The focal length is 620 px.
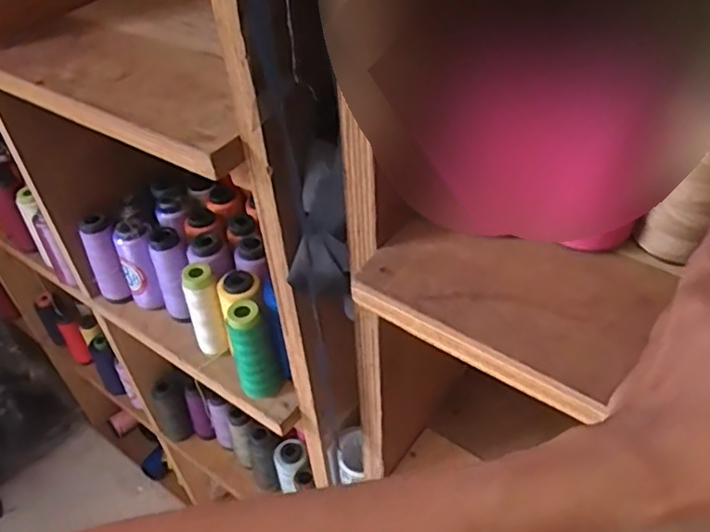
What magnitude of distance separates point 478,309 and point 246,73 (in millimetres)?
195

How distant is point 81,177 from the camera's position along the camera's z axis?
27.41 inches

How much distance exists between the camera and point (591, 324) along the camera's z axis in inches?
13.16

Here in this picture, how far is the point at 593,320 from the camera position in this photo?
0.337m

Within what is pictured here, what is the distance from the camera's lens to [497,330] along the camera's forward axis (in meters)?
0.334

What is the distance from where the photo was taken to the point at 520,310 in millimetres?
339

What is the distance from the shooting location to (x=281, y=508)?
23.7cm

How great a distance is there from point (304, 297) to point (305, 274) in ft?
0.094

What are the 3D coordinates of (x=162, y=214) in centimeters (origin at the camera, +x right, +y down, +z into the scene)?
(-22.1, -5.9, 69.8)

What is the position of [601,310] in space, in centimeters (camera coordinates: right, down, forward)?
(13.3, 2.4, 34.1)

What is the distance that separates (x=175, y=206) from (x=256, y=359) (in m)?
0.223

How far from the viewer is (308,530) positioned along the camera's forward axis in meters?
0.230

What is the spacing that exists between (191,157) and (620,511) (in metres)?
0.314

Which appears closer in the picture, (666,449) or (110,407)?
(666,449)

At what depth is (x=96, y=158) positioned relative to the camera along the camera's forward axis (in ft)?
2.207

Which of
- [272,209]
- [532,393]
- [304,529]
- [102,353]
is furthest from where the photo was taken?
[102,353]

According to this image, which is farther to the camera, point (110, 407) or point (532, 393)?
point (110, 407)

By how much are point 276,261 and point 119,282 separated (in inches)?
13.04

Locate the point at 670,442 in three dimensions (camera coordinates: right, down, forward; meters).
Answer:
(0.121, 0.068, 0.244)

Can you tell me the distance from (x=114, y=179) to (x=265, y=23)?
427 mm

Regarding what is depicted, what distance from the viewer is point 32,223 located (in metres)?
0.731

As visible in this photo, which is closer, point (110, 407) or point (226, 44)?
point (226, 44)

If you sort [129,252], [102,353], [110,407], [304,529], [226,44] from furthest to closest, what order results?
[110,407], [102,353], [129,252], [226,44], [304,529]
